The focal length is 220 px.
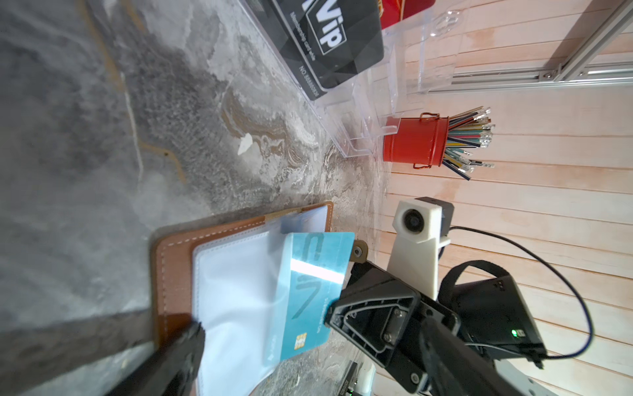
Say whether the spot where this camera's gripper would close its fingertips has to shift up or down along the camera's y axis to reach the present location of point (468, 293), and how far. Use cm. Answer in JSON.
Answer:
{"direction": "down", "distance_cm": 3.7}

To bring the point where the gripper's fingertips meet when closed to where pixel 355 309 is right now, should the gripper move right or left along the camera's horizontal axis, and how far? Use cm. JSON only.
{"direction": "right", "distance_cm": 3.5}

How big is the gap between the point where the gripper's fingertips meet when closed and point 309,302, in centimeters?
5.3

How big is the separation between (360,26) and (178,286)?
14.8 cm

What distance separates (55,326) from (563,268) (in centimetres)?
88.7

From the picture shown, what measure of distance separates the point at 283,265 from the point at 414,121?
44.5cm

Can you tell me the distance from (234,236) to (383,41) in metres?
0.14

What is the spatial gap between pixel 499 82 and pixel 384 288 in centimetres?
74.4

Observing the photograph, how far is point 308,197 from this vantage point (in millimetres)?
188

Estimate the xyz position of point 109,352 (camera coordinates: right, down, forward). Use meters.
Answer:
(-0.066, 0.045, 0.072)

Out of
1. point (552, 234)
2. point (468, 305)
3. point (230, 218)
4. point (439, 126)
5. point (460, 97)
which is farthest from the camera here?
point (460, 97)

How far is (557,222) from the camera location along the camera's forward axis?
57.5cm

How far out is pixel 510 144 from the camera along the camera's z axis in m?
0.62

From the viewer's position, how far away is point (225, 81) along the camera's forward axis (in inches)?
3.85

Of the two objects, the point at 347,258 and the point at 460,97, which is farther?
the point at 460,97

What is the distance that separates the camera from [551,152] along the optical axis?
58.5cm

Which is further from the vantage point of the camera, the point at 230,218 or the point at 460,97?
the point at 460,97

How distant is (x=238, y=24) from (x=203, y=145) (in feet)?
0.18

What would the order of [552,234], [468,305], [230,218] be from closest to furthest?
[230,218]
[468,305]
[552,234]

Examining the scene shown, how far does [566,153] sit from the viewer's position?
0.57 meters

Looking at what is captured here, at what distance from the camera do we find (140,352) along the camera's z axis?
81 millimetres

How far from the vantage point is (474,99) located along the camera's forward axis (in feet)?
2.17

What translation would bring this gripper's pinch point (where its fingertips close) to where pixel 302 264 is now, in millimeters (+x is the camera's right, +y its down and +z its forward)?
(-4, -17, 40)

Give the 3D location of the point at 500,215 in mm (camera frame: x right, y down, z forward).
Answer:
(536, 28, 624)

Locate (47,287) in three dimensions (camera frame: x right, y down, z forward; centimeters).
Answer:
(-6.9, 2.0, 5.8)

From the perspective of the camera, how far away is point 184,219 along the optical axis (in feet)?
0.29

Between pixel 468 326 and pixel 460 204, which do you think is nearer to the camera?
pixel 468 326
